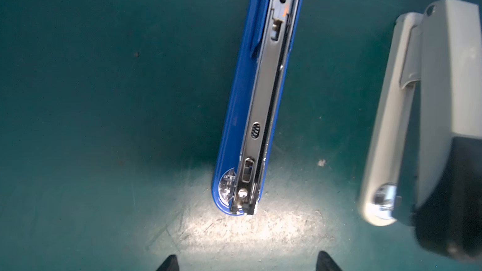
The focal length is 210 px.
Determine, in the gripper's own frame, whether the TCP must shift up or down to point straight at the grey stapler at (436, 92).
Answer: It's up in the gripper's frame.
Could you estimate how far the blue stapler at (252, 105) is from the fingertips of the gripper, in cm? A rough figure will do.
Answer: That's about 7 cm.
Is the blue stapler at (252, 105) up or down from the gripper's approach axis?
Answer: Shift up.
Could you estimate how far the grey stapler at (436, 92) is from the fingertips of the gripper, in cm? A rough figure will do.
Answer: That's about 15 cm.
